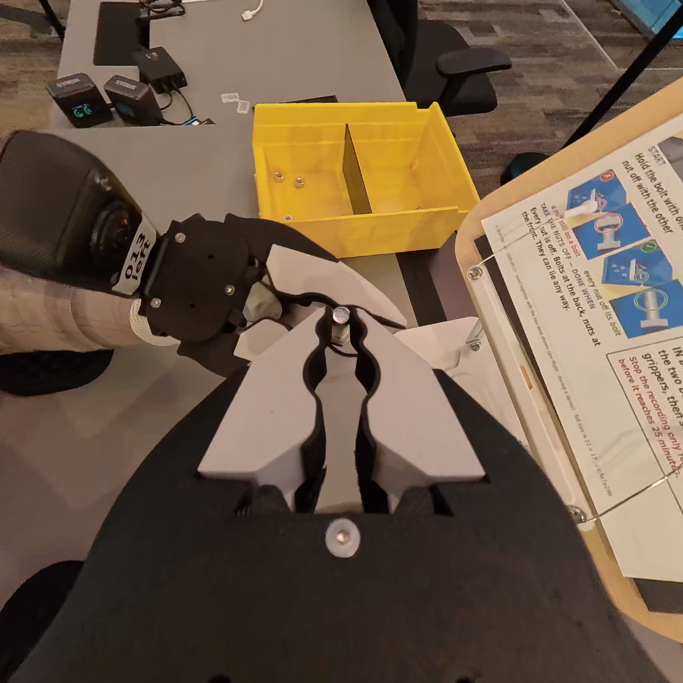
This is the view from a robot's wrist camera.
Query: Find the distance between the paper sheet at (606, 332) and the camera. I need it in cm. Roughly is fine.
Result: around 21 cm
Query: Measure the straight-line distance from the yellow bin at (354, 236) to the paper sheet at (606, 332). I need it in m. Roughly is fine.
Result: around 0.30 m
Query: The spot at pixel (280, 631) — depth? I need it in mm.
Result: around 40 mm
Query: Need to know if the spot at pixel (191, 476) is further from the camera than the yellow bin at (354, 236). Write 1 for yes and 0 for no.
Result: 0
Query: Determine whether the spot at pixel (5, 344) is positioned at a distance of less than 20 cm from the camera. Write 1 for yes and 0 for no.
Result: 0
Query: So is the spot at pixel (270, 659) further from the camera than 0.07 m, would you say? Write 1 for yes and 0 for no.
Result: 0
